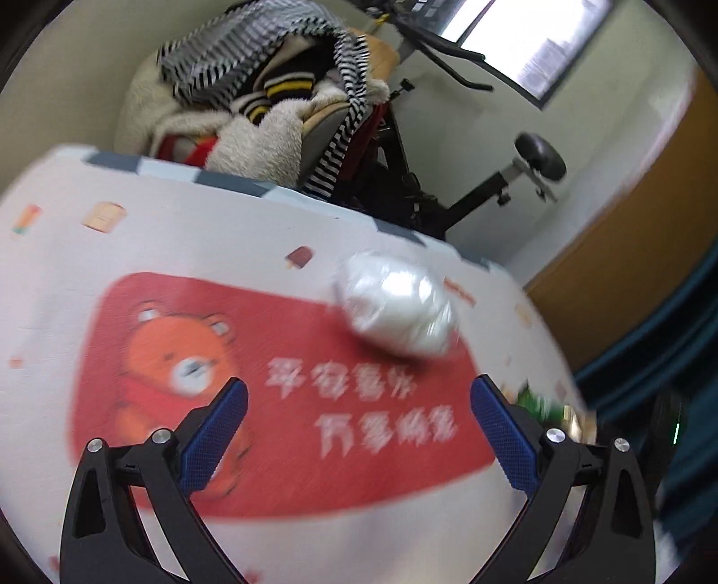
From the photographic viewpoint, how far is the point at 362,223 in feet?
1.267

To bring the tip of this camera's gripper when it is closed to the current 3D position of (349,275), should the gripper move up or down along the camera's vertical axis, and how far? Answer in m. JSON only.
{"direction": "up", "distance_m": 0.054}

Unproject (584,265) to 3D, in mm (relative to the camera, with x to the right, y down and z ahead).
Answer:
(534, -78, 484)

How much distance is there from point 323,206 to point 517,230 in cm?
98.9

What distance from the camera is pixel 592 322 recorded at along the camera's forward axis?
51.3cm

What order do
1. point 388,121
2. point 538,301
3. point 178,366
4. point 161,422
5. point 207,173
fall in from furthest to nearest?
point 388,121
point 538,301
point 207,173
point 178,366
point 161,422

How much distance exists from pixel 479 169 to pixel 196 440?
1.219m

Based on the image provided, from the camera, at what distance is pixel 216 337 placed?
18.5 centimetres

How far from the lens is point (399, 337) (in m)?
0.219

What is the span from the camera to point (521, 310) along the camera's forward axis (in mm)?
484

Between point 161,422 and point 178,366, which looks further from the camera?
point 178,366

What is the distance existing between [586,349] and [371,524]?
0.727 meters

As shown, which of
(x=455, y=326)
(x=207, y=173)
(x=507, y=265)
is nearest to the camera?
(x=455, y=326)

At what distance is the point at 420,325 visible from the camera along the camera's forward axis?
21.9cm

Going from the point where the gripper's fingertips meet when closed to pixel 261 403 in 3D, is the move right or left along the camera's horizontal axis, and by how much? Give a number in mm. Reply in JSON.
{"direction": "left", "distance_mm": 66}

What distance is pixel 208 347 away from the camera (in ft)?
0.580

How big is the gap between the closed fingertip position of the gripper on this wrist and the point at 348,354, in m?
0.105

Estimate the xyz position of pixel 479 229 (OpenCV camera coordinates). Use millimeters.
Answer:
(534, -300, 1095)

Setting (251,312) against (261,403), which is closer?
(261,403)

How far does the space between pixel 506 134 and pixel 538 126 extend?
0.150 m

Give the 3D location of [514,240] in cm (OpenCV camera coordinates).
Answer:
(67.9, -25.2, 104.1)

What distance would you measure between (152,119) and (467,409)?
2.557 ft

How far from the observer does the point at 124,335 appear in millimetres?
144

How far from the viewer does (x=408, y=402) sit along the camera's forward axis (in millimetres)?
231

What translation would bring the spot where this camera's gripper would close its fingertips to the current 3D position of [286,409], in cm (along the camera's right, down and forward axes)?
(-4.9, 4.3, 4.8)

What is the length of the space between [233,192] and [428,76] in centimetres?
111.7

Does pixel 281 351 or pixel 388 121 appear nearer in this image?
pixel 281 351
